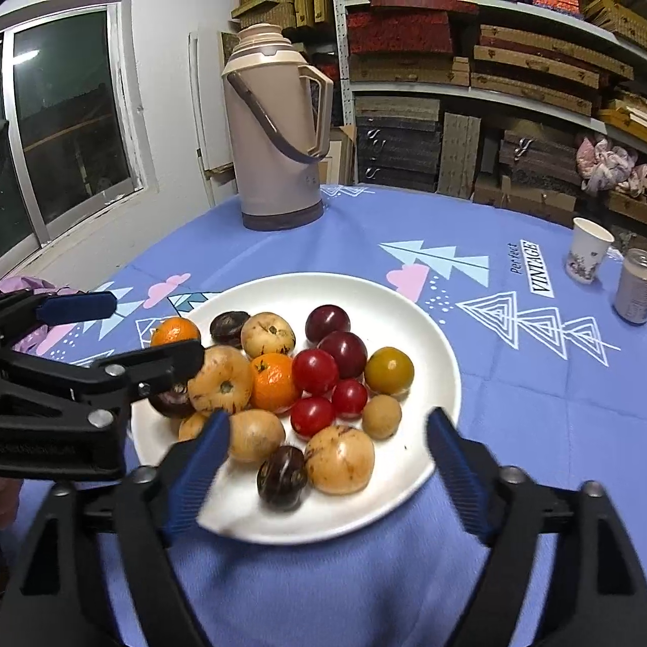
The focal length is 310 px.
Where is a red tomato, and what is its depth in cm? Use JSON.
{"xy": [313, 368], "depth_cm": 20.6}
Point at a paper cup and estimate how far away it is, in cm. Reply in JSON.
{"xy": [580, 270], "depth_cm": 34.1}
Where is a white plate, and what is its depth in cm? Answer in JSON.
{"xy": [383, 318], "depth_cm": 28.7}
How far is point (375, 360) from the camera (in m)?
0.22
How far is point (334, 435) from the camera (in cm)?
17.5
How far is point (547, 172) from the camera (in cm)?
91.5
